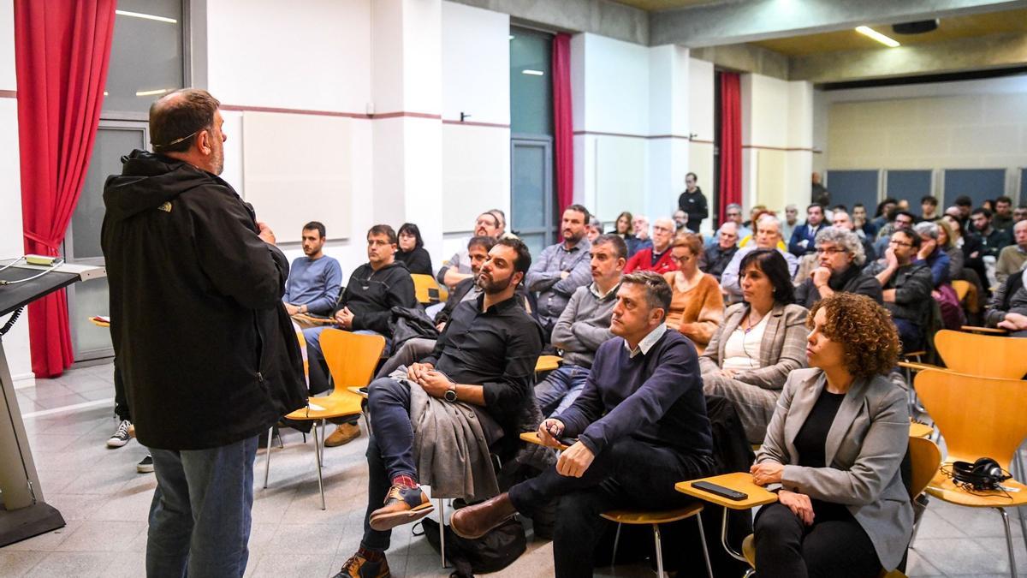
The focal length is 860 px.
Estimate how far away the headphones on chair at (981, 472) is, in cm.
311.7
